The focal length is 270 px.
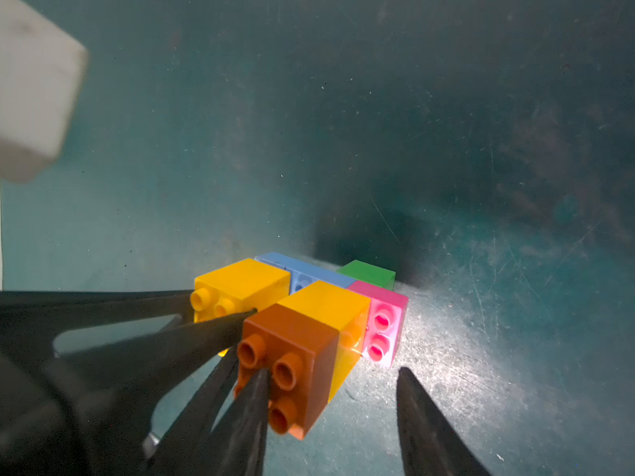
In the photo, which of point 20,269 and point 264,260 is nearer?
point 264,260

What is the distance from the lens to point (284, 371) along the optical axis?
85mm

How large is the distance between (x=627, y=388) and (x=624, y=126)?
0.411 feet

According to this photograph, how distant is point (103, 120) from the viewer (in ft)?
0.955

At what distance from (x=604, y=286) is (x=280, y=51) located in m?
0.241

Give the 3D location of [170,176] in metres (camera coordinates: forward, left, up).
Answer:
(0.258, 0.141, 0.055)

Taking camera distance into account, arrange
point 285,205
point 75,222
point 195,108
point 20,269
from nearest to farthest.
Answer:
point 285,205 → point 195,108 → point 75,222 → point 20,269

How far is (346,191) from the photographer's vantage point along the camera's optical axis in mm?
186

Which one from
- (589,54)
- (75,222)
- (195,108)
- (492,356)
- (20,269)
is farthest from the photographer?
(20,269)

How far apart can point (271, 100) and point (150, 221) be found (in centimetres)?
17.4

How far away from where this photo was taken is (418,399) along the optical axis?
7.7 cm

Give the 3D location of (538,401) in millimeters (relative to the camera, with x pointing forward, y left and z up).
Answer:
(153, -129, -89)

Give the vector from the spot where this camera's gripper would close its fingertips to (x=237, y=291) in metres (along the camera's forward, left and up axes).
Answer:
(0.018, 0.037, 0.029)

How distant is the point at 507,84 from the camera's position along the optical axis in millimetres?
142

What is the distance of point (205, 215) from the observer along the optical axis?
0.245 m

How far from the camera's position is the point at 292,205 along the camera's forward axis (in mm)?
206

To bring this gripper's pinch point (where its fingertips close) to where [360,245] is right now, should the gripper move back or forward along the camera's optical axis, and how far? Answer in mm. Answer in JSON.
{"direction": "forward", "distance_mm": 91}

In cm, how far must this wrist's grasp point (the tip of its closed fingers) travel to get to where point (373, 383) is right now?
11.7

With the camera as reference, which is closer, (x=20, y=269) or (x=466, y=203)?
(x=466, y=203)

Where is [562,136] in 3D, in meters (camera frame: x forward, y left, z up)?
(0.135, -0.128, 0.049)

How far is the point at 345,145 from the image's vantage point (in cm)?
18.3

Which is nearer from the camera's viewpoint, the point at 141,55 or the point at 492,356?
the point at 492,356

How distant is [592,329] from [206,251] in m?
0.274

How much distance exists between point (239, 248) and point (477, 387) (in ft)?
0.647

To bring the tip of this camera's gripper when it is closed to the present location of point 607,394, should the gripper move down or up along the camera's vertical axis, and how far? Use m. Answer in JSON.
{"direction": "down", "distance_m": 0.029}

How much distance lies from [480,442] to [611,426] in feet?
0.221

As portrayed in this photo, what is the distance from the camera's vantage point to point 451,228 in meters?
0.161
